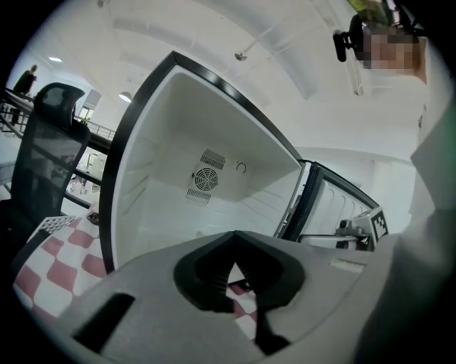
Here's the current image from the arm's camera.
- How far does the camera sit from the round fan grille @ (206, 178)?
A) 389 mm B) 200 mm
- A) 389 mm
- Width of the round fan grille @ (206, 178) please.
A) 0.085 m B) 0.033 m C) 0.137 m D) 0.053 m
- A) 0.085 m
